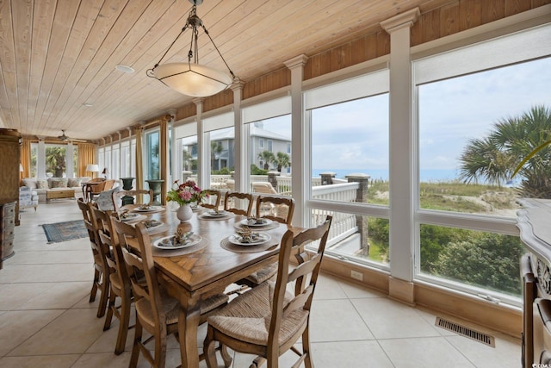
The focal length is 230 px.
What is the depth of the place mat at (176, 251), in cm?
134.5
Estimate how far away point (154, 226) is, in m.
1.865
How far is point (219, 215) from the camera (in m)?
2.305
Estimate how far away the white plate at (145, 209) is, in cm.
260.7
